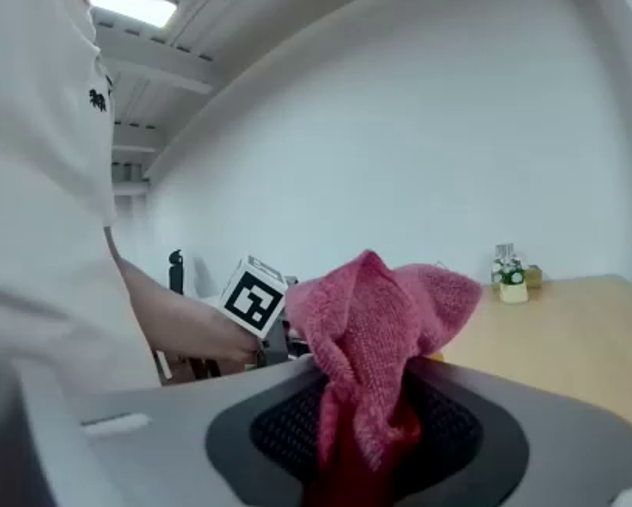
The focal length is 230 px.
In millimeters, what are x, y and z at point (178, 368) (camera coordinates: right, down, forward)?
(-1519, 1224, 2349)

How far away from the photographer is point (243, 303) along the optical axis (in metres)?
0.279

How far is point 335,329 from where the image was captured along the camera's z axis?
87mm

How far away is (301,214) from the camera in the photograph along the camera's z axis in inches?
64.57

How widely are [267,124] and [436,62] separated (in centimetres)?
130.2

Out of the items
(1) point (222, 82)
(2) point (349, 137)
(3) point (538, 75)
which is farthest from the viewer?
(1) point (222, 82)

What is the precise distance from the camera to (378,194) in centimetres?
125.1

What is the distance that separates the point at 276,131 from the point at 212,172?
0.979 meters

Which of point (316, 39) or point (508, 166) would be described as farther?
point (316, 39)

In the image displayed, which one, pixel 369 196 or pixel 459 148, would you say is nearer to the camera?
pixel 459 148

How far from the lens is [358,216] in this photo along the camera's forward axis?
1.354 meters

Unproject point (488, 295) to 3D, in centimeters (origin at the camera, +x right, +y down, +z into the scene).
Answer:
(73.0, 19.4, 82.3)

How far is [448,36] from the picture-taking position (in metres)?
0.821

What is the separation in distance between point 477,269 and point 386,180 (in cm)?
68.1

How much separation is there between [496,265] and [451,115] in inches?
30.77

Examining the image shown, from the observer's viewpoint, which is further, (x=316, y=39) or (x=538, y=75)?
(x=316, y=39)

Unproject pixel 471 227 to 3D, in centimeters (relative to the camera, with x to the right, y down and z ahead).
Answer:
(74.8, -12.5, 96.4)

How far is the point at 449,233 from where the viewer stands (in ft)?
3.403

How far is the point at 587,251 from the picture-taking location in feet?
2.006

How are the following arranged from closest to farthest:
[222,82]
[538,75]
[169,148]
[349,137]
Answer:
1. [538,75]
2. [349,137]
3. [222,82]
4. [169,148]

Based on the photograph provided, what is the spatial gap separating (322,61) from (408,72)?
2.142ft

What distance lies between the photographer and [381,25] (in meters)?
1.033

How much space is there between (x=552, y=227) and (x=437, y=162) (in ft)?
2.128
